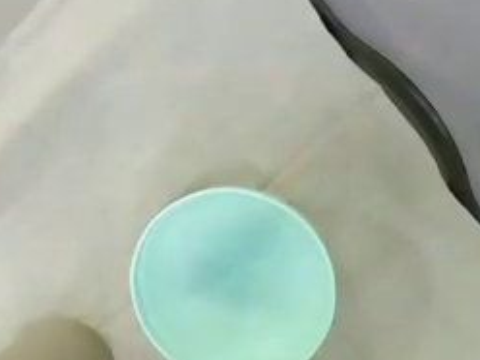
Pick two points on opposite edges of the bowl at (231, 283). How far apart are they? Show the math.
True size ≈ 11.5 cm
Opposite edges: (130, 286), (335, 286)
Size in the image = 335 − 130 = 205 px
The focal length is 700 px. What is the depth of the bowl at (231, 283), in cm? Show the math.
Distance from the camera = focal length × true size / size in the image = 700 × 11.5 / 205 = 39.3 cm
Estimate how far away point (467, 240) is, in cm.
39.7
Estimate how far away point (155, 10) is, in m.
0.373
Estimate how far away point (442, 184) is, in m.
0.390
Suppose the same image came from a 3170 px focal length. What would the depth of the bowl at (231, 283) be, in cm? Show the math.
Distance from the camera = focal length × true size / size in the image = 3170 × 11.5 / 205 = 177.8 cm
